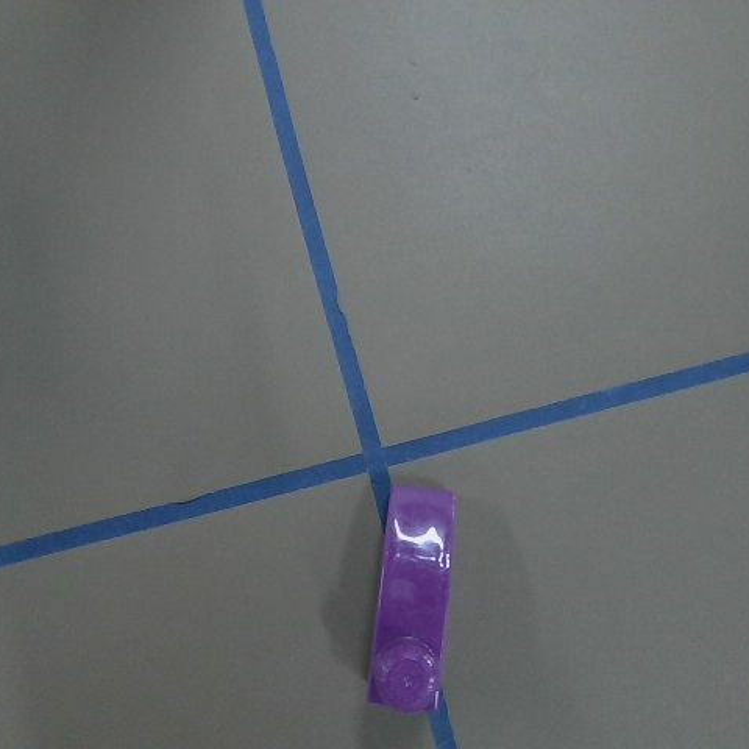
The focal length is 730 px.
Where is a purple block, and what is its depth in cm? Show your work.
Location: (411, 620)
Edge pixels: (403, 710), (421, 488)
Apparent size = sqrt((421 - 403)^2 + (710 - 488)^2) = 223 px
Real size ≈ 9.6 cm
Depth = focal length * real size / apparent size = 730 * 9.6 / 223 = 31.4 cm
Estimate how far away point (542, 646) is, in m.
0.348
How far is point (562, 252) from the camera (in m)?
0.382
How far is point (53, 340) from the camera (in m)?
0.377
